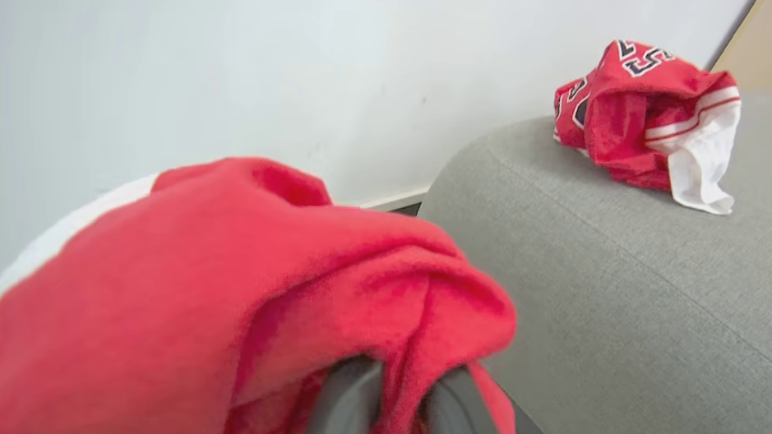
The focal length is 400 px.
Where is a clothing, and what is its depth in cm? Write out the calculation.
Position in the image: (647, 113)
Edge pixels: (631, 183), (676, 58)
Size in pixels = sqrt((676 - 631)^2 + (183 - 58)^2) = 133 px
True size: about 11.5 cm
Distance from the camera = focal length * true size / size in pixels = 400 * 11.5 / 133 = 34.6 cm
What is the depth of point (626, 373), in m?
0.353
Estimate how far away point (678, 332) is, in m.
0.326
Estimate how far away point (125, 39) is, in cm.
37.8
